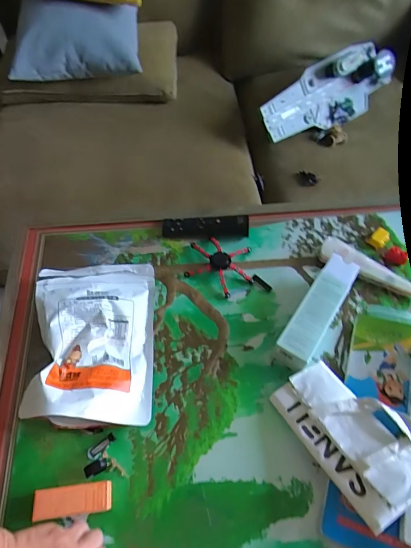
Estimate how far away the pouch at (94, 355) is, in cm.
50.4
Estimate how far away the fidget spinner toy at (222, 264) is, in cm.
59.6
